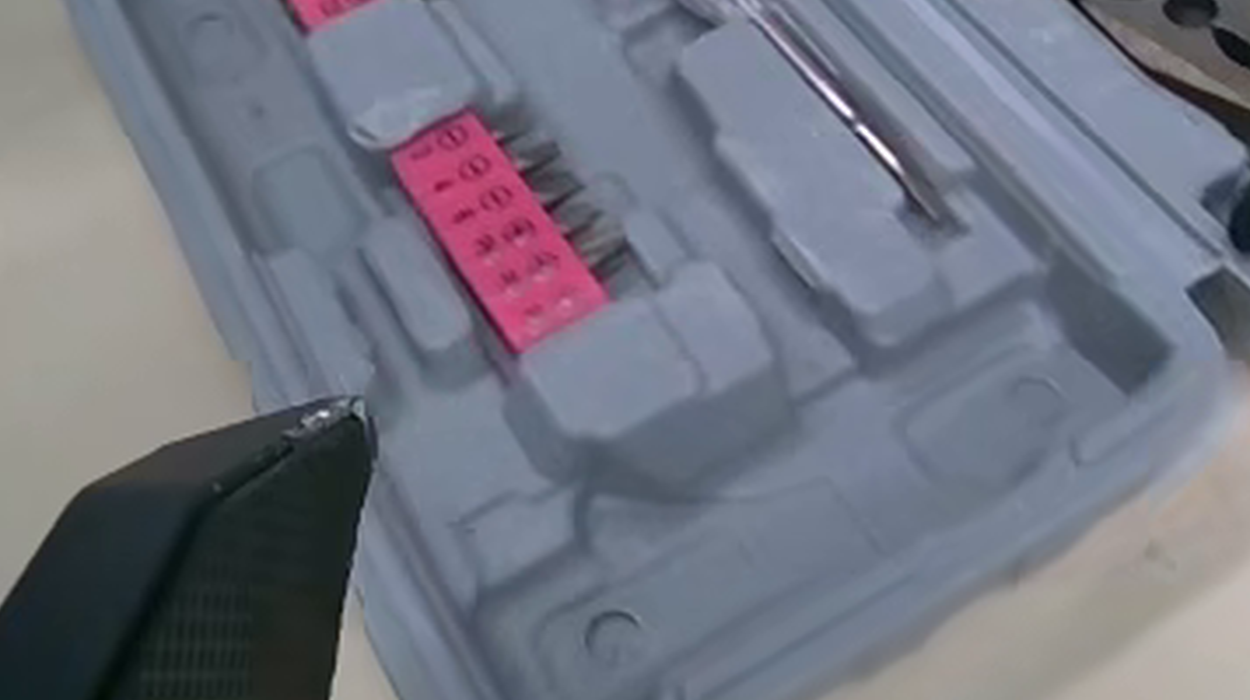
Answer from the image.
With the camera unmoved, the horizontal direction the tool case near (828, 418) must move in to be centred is left.
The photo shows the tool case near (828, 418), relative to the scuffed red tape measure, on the right.
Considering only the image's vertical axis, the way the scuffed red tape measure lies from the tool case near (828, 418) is up.
